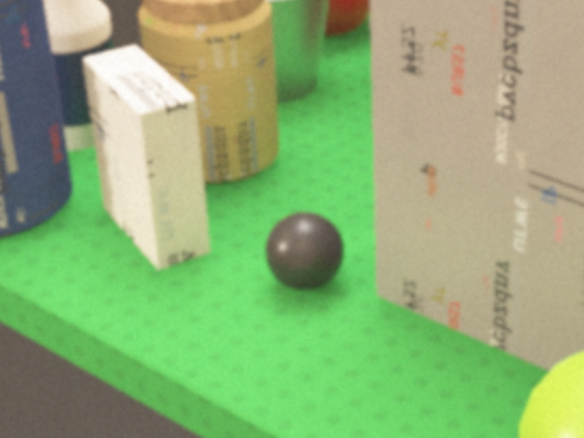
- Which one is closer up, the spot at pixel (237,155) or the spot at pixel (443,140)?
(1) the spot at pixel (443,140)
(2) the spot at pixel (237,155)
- 1
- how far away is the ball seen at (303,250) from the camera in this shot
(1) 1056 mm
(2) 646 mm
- 2
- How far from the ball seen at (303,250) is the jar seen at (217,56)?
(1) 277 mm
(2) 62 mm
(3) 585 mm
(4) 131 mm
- 4
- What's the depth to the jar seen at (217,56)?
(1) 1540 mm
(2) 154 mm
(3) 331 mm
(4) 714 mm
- 4
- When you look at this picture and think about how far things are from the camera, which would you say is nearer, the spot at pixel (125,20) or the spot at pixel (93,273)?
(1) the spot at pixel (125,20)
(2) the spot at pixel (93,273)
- 2
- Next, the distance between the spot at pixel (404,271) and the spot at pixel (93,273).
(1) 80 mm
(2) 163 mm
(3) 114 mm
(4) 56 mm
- 2
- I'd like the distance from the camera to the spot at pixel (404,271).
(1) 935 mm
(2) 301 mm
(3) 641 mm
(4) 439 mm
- 3
